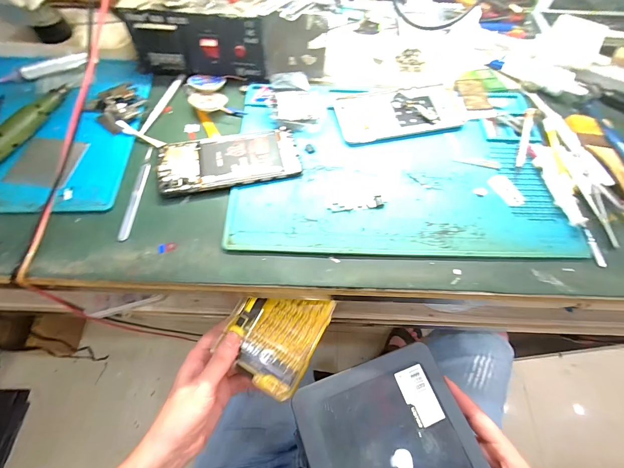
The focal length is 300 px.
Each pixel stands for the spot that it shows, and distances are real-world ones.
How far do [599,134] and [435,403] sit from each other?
0.387m

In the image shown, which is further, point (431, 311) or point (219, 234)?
point (431, 311)

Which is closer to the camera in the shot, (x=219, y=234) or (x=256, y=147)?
(x=219, y=234)

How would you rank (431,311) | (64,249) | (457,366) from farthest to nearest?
(457,366) → (431,311) → (64,249)

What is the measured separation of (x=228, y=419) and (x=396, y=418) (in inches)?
10.41

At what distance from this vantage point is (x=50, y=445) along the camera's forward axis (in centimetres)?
84.5

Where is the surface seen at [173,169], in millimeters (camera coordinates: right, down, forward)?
(-154, -71, 333)

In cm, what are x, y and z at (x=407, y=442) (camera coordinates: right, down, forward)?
(9.5, 20.8, 29.8)

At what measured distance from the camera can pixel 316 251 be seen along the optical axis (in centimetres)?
30.1

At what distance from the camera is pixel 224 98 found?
38.8cm

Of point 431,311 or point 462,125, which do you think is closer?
point 462,125

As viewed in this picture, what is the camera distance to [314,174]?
343mm

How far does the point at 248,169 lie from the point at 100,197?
0.158m

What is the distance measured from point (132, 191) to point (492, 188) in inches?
15.89

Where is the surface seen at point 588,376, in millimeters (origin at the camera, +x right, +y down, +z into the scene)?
(1194, 615, 1292)

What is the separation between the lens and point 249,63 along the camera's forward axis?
38.8cm

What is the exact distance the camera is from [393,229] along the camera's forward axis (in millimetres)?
316

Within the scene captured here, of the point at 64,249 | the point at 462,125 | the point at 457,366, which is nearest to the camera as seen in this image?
the point at 64,249

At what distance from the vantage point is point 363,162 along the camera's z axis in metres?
0.354

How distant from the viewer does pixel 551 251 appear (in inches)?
12.09

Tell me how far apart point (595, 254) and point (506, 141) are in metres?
0.159

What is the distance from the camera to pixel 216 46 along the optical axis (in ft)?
1.214

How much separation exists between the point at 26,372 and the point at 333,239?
1.164 metres
